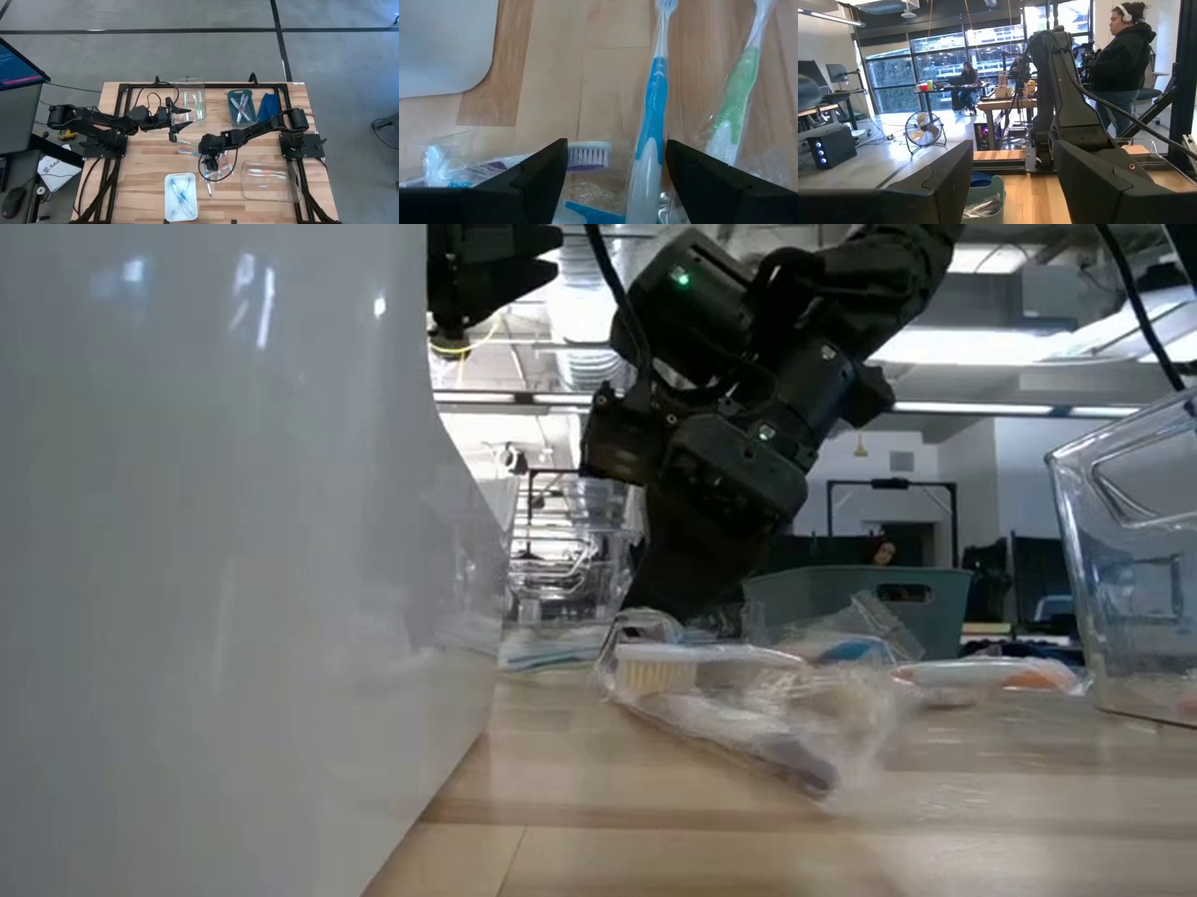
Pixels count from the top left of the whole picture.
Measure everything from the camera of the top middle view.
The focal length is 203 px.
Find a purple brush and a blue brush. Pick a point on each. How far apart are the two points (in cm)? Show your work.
Purple brush: at (583, 154), depth ≈ 11.9 cm
Blue brush: at (654, 118), depth ≈ 11.3 cm
Difference in the image plane ≈ 4.6 cm
Depth difference = 11.9 - 11.3 = 0.6 cm
Total distance = √(difference in the image plane² + depth difference²) = √(4.6² + 0.6²) = 4.6 cm
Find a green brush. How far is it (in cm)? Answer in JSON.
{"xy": [736, 99], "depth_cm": 11.6}
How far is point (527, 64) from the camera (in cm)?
14.4
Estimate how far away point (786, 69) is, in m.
0.116
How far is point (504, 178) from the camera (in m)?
0.063
